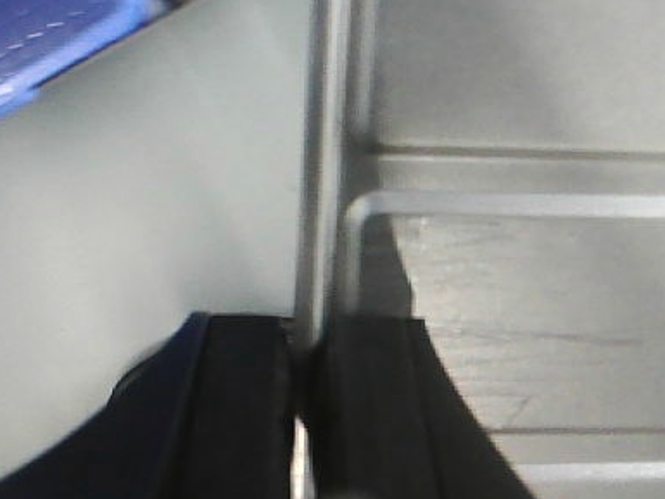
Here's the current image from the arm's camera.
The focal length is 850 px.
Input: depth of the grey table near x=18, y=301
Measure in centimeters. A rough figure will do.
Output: ~98 cm
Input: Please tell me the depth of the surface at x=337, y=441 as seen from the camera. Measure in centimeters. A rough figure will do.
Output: ~9 cm
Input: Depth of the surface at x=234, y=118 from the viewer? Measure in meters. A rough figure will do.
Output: ~0.99 m
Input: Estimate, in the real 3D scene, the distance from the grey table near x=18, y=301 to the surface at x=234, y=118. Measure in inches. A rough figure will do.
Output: ~13 in
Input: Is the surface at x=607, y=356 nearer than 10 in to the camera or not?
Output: yes
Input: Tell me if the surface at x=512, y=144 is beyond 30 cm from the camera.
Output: no
